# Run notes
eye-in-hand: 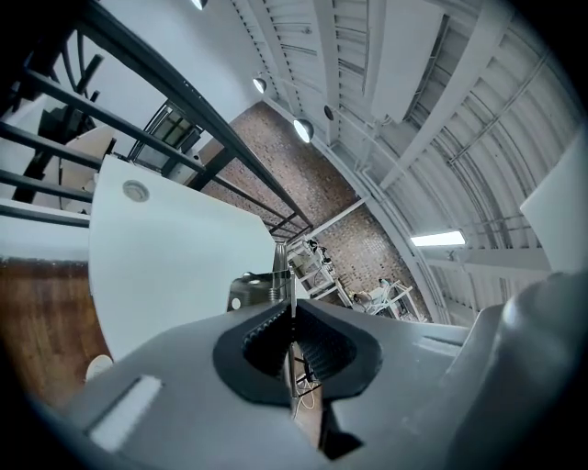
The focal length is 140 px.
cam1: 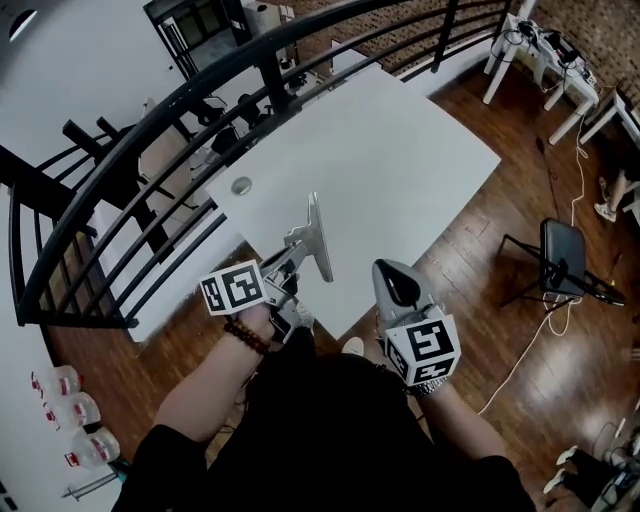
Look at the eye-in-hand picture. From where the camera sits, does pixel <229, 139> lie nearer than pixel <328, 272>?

yes

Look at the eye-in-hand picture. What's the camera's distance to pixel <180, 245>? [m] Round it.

around 0.3 m

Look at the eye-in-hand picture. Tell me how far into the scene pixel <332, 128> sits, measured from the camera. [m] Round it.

around 2.9 m

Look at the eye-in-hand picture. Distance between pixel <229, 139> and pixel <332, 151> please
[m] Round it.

around 3.7 m

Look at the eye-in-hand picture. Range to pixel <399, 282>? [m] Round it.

around 2.9 m

